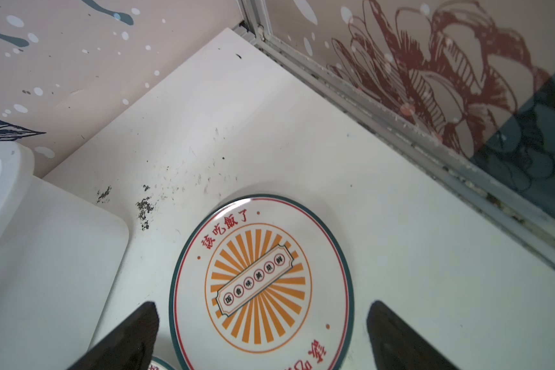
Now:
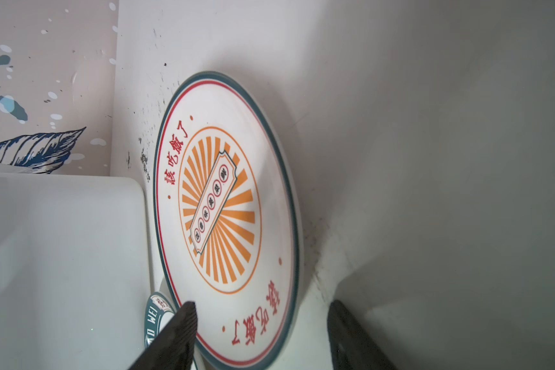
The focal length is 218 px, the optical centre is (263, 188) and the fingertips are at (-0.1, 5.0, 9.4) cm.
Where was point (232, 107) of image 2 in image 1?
[306, 226]
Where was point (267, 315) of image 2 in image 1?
[310, 365]
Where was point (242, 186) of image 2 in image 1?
[296, 273]
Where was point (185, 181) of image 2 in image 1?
[226, 251]
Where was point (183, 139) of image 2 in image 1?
[240, 221]
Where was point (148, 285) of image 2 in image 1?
[89, 343]
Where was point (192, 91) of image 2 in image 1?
[271, 201]
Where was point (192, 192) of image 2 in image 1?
[233, 262]
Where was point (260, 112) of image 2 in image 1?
[334, 238]
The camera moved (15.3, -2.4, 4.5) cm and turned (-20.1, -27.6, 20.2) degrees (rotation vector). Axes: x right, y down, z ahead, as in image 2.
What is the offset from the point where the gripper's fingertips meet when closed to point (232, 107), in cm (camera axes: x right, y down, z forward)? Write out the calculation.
Match in image 1: (306, 226)
Lens distortion: small
With the camera's turn undone = (306, 226) rotated by (20.1, 27.6, -20.2) degrees = (438, 103)
Disparity in x = 438 − 232 = 206 px
Pixels from centre = 438 − 263 = 175 px
Depth = (focal length × move right − pixels from centre × move ahead) ÷ disparity = (218 × 15.3 − 175 × 4.5) ÷ 206 = (3335.4 − 787.5) ÷ 206 = 2547.9 ÷ 206 = 12.4 cm
Right of the camera ≈ -1.8 cm
Down from the camera ≈ -4.3 cm
From the fingertips = (right, down, depth) − fingertips = (-1.8, -4.3, 12.4) − (-0.1, 5.0, 9.4) = (-1.7, -9.3, 3.0) cm
Between the fingers? no
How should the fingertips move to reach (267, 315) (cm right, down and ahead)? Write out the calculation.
Match in image 1: (310, 365)
Lens distortion: small
With the camera's turn undone = (310, 365) rotated by (20.1, 27.6, -20.2) degrees = (475, 249)
Disparity in x = 475 − 267 = 208 px
Pixels from centre = 475 − 263 = 212 px
Depth = (focal length × move right − pixels from centre × move ahead) ÷ disparity = (218 × 15.3 − 212 × 4.5) ÷ 208 = (3335.4 − 954) ÷ 208 = 2381.4 ÷ 208 = 11.4 cm
Right of the camera ≈ 0.2 cm
Down from the camera ≈ 6.2 cm
From the fingertips = (right, down, depth) − fingertips = (0.2, 6.2, 11.4) − (-0.1, 5.0, 9.4) = (0.3, 1.2, 2.0) cm
Between the fingers? no
